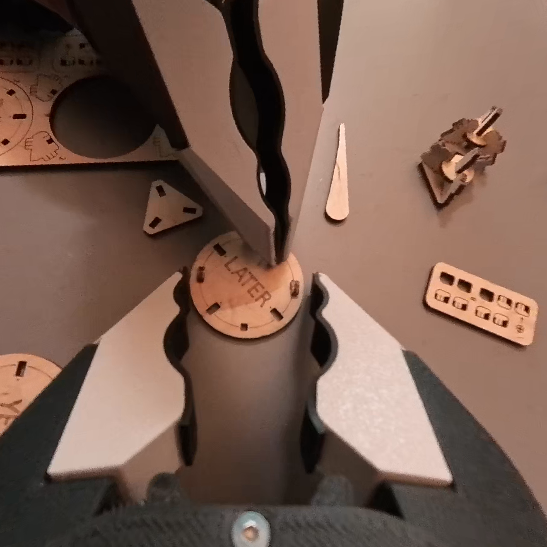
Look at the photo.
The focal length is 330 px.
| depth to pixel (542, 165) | 8.3 inches. |
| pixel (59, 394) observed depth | 2.8 inches. |
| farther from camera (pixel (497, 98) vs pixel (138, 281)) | Pixel (497, 98). |
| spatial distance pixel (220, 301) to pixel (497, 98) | 8.3 inches. |
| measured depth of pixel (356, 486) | 2.5 inches. |
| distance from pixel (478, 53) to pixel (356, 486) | 10.7 inches. |
